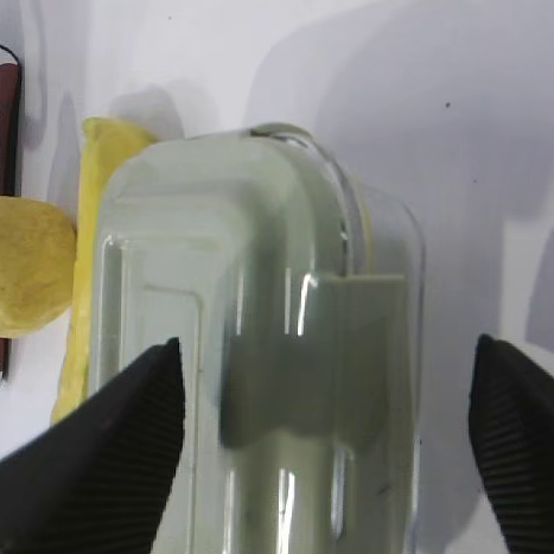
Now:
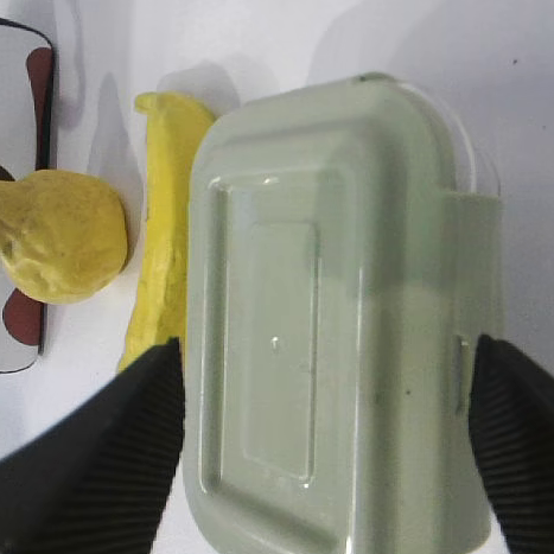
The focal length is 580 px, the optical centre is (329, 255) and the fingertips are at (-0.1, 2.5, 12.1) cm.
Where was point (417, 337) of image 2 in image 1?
[293, 448]
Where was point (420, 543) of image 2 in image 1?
out of view
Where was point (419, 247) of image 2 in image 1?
[296, 338]
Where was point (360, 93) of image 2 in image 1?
[244, 151]
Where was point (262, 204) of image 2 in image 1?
[153, 268]
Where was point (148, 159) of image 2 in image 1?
[81, 194]
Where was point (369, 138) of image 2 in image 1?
[247, 206]
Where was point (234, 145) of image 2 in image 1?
[127, 200]
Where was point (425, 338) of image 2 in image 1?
[302, 450]
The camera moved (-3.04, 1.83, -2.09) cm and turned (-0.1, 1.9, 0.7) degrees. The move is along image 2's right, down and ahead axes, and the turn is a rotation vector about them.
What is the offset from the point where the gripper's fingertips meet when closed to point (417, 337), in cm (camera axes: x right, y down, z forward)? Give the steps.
In image 1: (293, 448)
Lens distortion: small
Without the rotation = (293, 448) rotated by (0.1, -1.9, -0.7) degrees = (276, 448)
Shift in x = 276 - 417 = -141 px
Pixels from centre = 276 - 329 = -53 px
Depth = (focal length * move right - pixels from centre * move ahead) / shift = (580 * (-3.04) - (-53) * (-2.09)) / (-141) = (-1763.2 - 110.77) / (-141) = -1873.97 / (-141) = 13.3 cm
Right of the camera = (x - centre x) * depth / focal length = (417 - 329) * 13.3 / 580 = 2.0 cm
Down from the camera = (y - centre y) * depth / focal length = (337 - 255) * 13.3 / 580 = 1.9 cm
From the fingertips = (right, down, depth) - fingertips = (2.0, 1.9, 13.3) - (-0.1, 2.5, 12.1) = (2.1, -0.6, 1.2) cm
Between the fingers? maybe
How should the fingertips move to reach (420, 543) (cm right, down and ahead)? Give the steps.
In image 1: out of view, so can't triangulate
Estimated depth ≈ 13.5 cm
Right of the camera = (x - centre x) * depth / focal length = (420 - 329) * 13.5 / 580 = 2.1 cm
Down from the camera = (y - centre y) * depth / focal length = (543 - 255) * 13.5 / 580 = 6.7 cm
From the fingertips = (right, down, depth) - fingertips = (2.1, 6.7, 13.5) - (-0.1, 2.5, 12.1) = (2.2, 4.2, 1.4) cm
Between the fingers? no
